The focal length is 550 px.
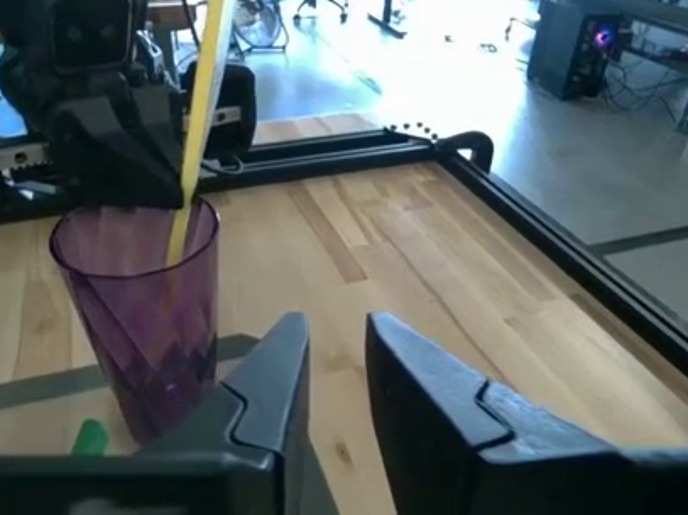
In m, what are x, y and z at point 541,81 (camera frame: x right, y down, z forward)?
(1.176, -1.054, 3.373)

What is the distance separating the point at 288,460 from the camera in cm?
6.4

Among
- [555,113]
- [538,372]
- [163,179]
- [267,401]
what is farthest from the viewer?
[555,113]

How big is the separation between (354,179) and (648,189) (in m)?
2.20

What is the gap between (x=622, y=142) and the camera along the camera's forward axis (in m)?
2.83

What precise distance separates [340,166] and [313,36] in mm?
3812

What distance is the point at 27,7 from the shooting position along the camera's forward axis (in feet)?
0.94

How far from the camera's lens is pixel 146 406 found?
0.32 meters

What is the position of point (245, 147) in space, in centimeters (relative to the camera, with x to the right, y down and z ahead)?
(-6.7, -7.4, 36.6)

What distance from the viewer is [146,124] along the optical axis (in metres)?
0.28

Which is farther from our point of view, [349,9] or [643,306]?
[349,9]

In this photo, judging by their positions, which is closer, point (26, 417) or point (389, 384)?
point (389, 384)

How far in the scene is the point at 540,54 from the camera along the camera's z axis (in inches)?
133.03

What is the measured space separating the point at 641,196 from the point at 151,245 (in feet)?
8.12

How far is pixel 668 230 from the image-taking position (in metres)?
2.19

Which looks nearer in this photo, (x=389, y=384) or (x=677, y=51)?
(x=389, y=384)

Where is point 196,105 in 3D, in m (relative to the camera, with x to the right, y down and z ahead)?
(-0.059, -0.061, 0.216)

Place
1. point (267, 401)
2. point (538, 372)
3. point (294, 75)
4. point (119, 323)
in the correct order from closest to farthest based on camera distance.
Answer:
point (267, 401) → point (119, 323) → point (538, 372) → point (294, 75)

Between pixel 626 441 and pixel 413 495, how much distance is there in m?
0.37

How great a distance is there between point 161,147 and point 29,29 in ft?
0.38

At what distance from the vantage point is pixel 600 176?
8.240 feet

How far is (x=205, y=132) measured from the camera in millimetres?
229

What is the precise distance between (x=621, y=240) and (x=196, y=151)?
2.16 metres
